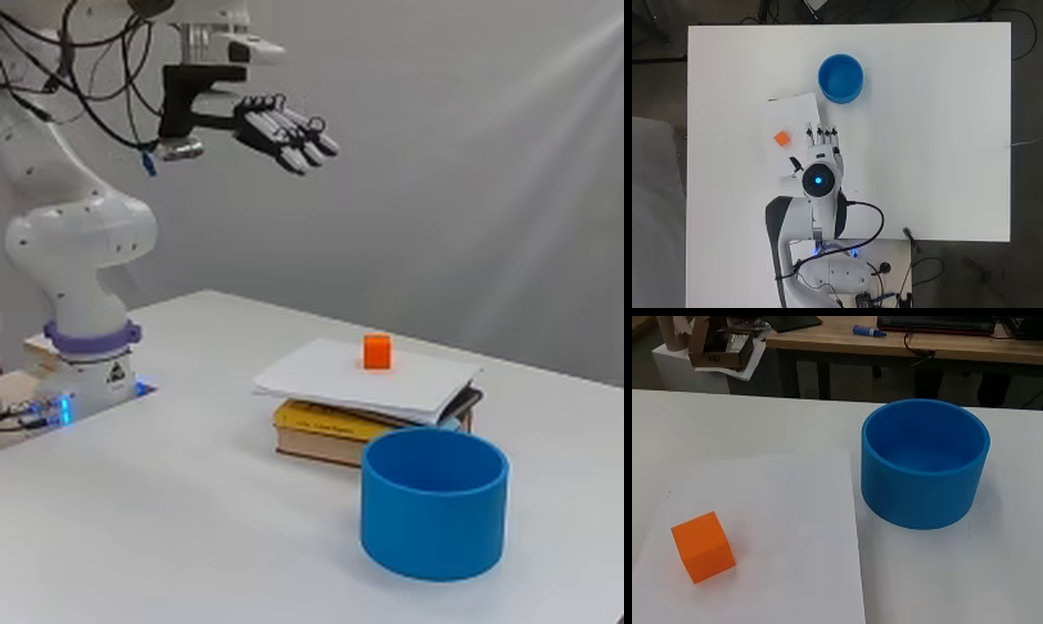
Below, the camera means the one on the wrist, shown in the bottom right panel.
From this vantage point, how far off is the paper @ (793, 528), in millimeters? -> About 405 mm.
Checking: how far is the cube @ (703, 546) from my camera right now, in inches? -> About 13.6 in.
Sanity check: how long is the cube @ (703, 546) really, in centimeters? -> About 5.6 cm.
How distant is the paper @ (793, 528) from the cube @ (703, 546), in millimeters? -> About 94 mm.
